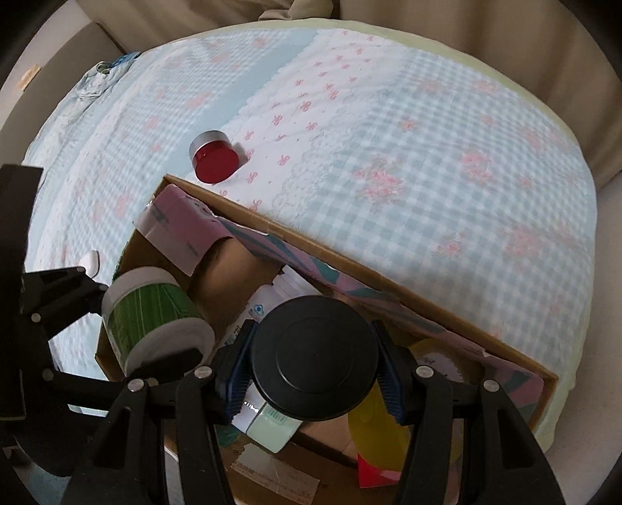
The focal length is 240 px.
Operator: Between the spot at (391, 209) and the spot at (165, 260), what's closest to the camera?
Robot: spot at (165, 260)
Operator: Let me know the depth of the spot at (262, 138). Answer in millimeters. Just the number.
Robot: 260
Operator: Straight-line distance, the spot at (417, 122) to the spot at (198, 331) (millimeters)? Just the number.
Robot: 305
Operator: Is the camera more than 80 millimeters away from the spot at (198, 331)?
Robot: yep
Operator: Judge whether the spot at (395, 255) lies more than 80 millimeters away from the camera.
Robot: yep
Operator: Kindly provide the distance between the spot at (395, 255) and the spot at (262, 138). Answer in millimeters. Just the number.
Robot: 207
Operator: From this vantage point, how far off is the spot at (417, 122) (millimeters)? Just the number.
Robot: 229
